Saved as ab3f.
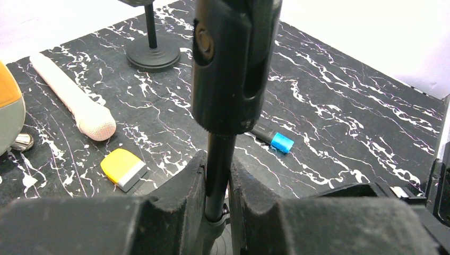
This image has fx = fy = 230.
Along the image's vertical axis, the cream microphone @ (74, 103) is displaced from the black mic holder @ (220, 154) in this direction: up.
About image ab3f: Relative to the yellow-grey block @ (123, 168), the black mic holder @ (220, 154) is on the right in the image.
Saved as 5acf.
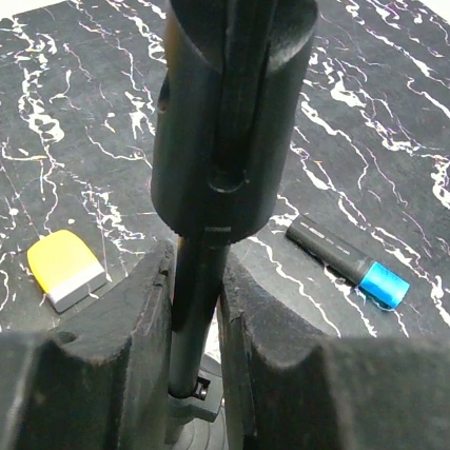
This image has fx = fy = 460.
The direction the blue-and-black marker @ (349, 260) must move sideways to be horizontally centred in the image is left.
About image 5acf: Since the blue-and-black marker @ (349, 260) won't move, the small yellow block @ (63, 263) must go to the right in the image to meet it.
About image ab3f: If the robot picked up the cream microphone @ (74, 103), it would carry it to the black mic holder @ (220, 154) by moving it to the right in the frame.
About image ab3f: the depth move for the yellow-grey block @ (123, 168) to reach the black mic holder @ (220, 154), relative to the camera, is closer
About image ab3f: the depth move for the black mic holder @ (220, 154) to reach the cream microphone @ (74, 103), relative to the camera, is farther
